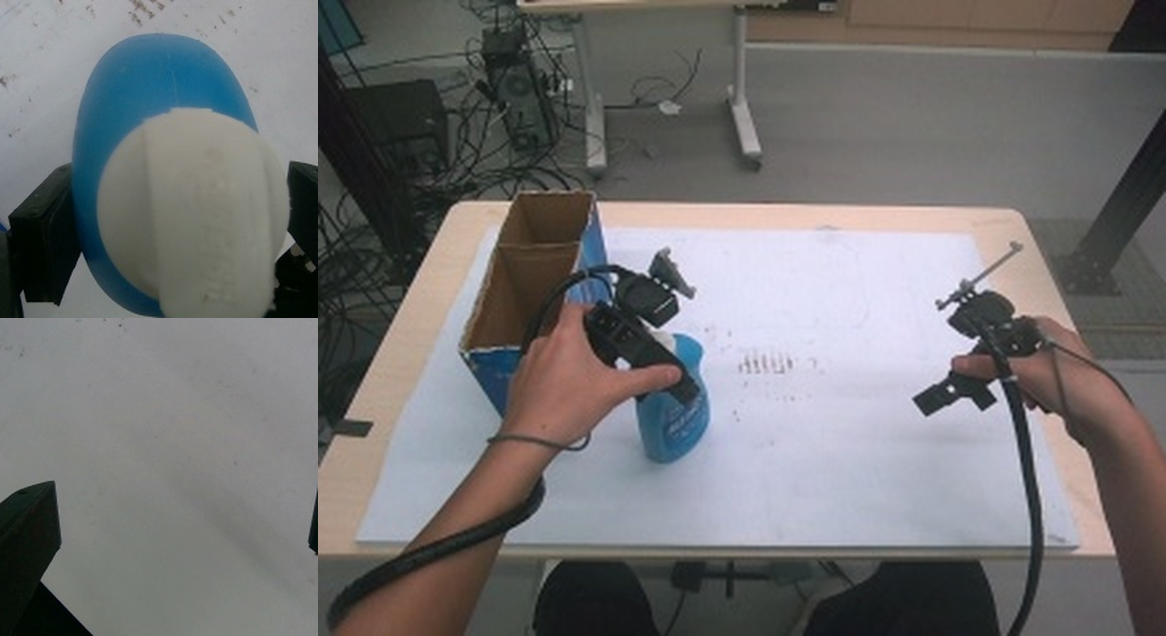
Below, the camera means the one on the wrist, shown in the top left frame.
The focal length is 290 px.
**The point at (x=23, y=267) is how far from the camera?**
0.07 m

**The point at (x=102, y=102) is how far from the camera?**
0.07 m

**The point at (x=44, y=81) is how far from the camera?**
0.23 m

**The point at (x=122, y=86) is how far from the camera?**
0.07 m

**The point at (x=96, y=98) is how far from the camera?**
0.07 m

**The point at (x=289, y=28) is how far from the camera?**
0.25 m

